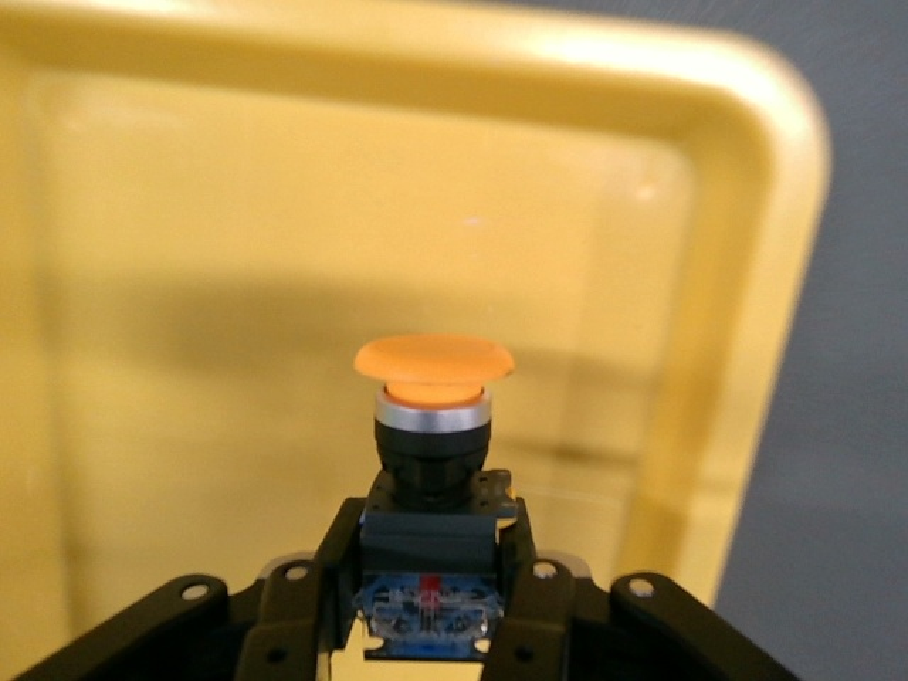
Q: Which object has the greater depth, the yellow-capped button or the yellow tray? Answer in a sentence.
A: Between the yellow tray and the yellow-capped button, the one that lies farther from the camera is the yellow tray.
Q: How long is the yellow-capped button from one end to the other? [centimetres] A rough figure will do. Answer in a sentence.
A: The real-world length of the yellow-capped button comes to approximately 4 cm.
